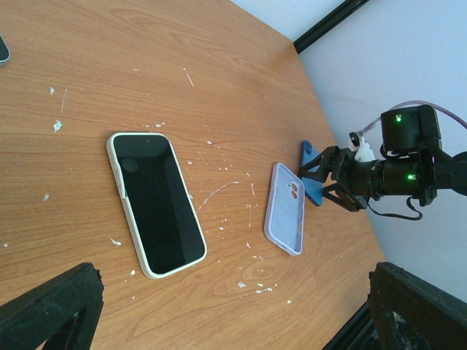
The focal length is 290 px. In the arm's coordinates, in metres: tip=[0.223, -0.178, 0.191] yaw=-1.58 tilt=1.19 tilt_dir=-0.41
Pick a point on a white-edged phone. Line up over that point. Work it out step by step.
White-edged phone: at (168, 237)
Spot straight below the gripper: (59, 326)
Error right in the image ≈ 0.072 m
Error up in the image ≈ 0.085 m
Image right, in the arm's axes = (cos(yaw), sin(yaw)) = (cos(-1.58), sin(-1.58)) = (-0.009, -1.000)
Image up, in the arm's axes = (-sin(yaw), cos(yaw)) = (1.000, -0.009)
Move = error right * image right + error up * image up = 0.072 * (-0.009, -1.000) + 0.085 * (1.000, -0.009) = (0.084, -0.073) m
Goal = tip + move = (0.223, -0.178) + (0.084, -0.073) = (0.307, -0.251) m
Distance to move = sqrt(0.084^2 + (-0.073)^2) = 0.111 m
Already lined up (within 0.02 m)? 0.111 >= 0.02, so no
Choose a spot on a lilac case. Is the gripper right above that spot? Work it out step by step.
Lilac case: at (286, 209)
Spot straight below the gripper: (59, 326)
Error right in the image ≈ 0.287 m
Error up in the image ≈ 0.194 m
Image right, in the arm's axes = (cos(yaw), sin(yaw)) = (cos(-1.58), sin(-1.58)) = (-0.009, -1.000)
Image up, in the arm's axes = (-sin(yaw), cos(yaw)) = (1.000, -0.009)
Move = error right * image right + error up * image up = 0.287 * (-0.009, -1.000) + 0.194 * (1.000, -0.009) = (0.191, -0.289) m
Goal = tip + move = (0.223, -0.178) + (0.191, -0.289) = (0.414, -0.467) m
Distance to move = sqrt(0.191^2 + (-0.289)^2) = 0.346 m
Lined up (within 0.02 m)? 0.346 >= 0.02, so no
